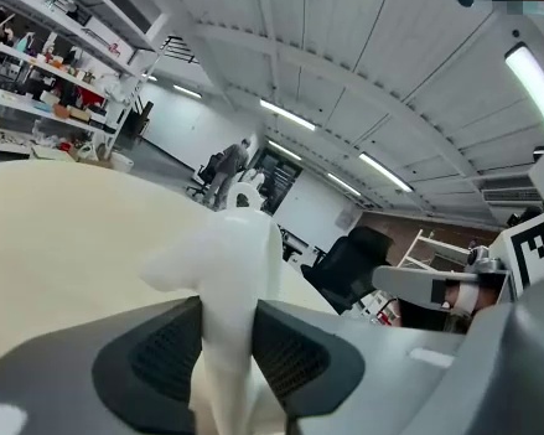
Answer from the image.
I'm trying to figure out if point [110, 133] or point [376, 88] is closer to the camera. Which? Point [110, 133]
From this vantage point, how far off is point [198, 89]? 4.36 m
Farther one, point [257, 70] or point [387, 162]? Point [387, 162]
